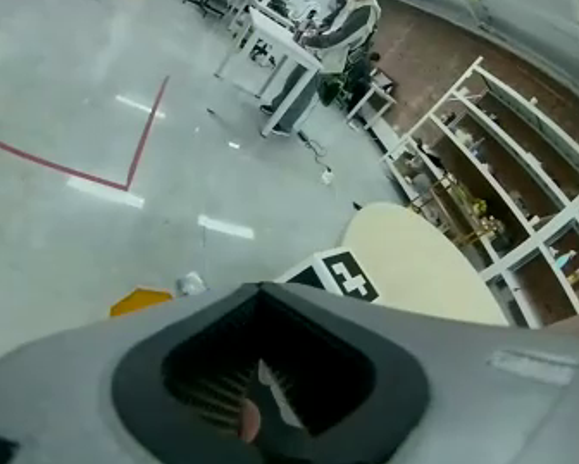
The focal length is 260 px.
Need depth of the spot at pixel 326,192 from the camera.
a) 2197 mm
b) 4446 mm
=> a)
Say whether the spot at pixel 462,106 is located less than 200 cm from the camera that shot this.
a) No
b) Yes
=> a)
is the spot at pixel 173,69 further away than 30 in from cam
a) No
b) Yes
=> b)
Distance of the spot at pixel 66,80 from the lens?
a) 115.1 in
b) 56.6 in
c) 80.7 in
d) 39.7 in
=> d)
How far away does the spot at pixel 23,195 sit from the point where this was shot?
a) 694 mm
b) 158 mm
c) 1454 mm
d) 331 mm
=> a)
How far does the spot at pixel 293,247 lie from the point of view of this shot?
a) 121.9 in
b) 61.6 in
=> b)
